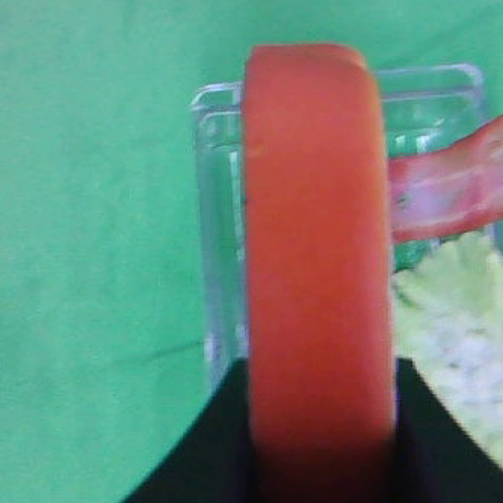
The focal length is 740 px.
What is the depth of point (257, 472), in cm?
9.0
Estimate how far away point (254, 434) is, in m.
0.09
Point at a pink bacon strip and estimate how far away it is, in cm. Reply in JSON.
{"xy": [502, 172], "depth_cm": 32.2}
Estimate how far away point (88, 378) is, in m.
0.35
